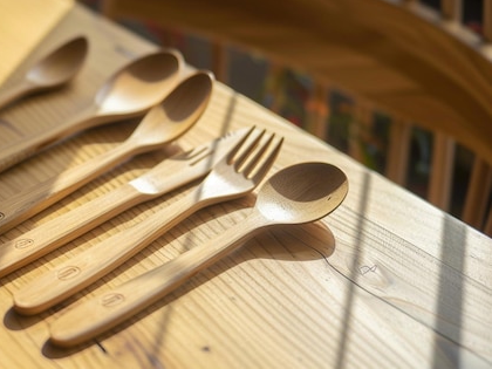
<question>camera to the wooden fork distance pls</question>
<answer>60.8 cm.</answer>
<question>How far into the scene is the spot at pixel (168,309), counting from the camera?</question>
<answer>58.0 cm or so.</answer>
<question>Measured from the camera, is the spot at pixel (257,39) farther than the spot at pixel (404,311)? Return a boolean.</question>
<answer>True</answer>
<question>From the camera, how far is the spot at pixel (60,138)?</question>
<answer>I'd say 68.6 cm.</answer>
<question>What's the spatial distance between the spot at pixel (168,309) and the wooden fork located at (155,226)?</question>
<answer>roughly 4.8 cm</answer>
